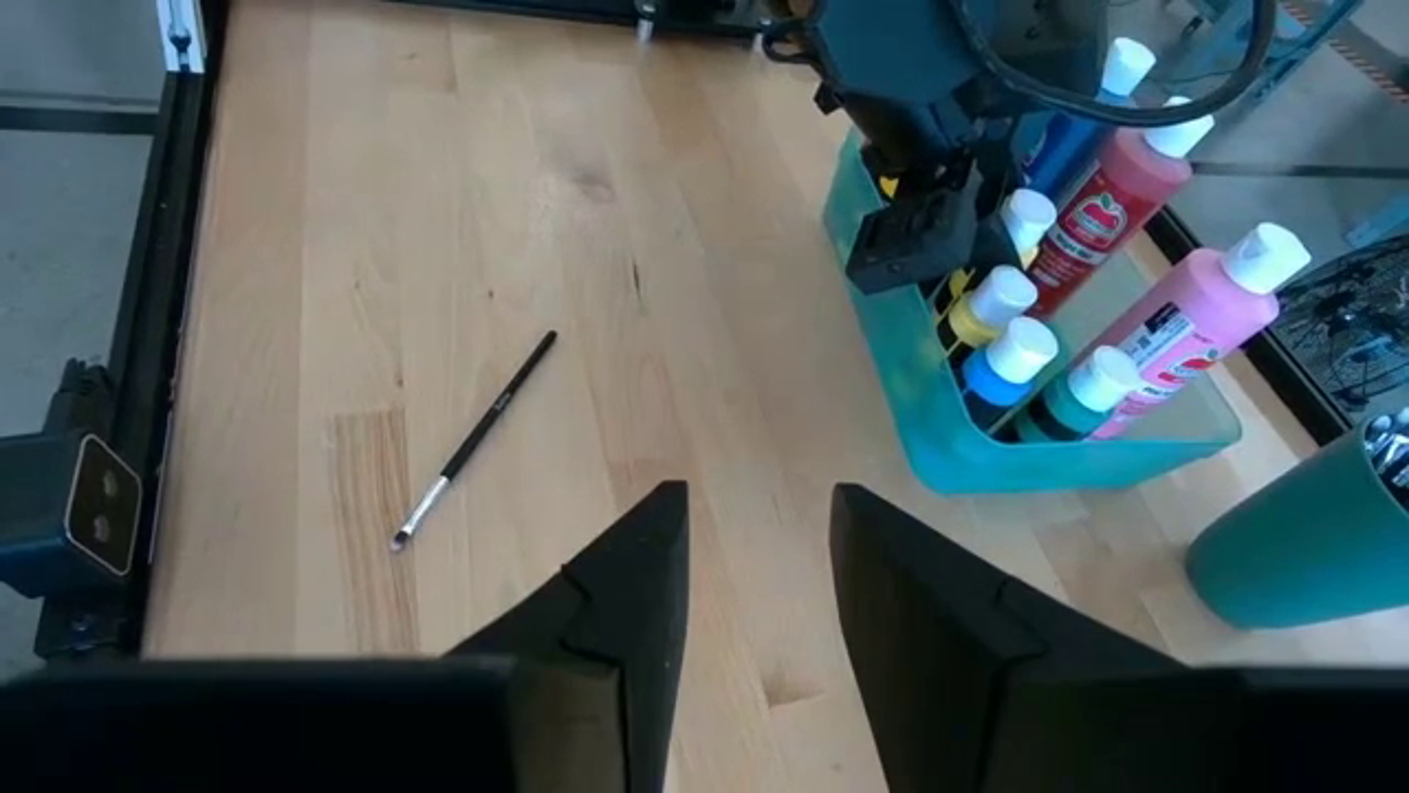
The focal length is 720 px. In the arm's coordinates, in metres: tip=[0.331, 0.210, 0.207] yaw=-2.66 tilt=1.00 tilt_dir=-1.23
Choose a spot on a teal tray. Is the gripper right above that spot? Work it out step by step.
Teal tray: at (960, 461)
Where the gripper would land: (605, 757)
Offset right in the picture ≈ 0.173 m
Offset up in the picture ≈ 0.142 m
Picture right, in the arm's axes = (cos(yaw), sin(yaw)) = (cos(-2.66), sin(-2.66)) = (-0.886, -0.463)
Picture up, in the arm's axes = (-sin(yaw), cos(yaw)) = (0.463, -0.886)
Move = offset right × picture right + offset up × picture up = 0.173 × (-0.886, -0.463) + 0.142 × (0.463, -0.886) = (-0.088, -0.206) m
New position = tip + move = (0.331, 0.210) + (-0.088, -0.206) = (0.243, 0.004) m
Length of the move = √((-0.088)² + (-0.206)²) = 0.224 m
Lined up (within 0.02 m)? 0.224 ≥ 0.02, so no
